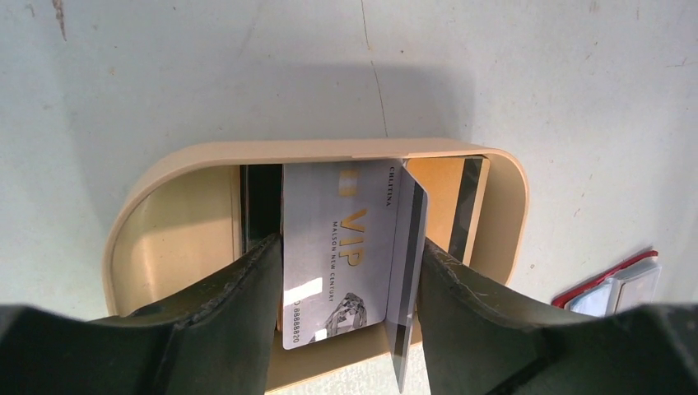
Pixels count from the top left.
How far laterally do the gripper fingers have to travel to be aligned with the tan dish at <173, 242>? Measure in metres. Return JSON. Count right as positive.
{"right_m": -0.074}
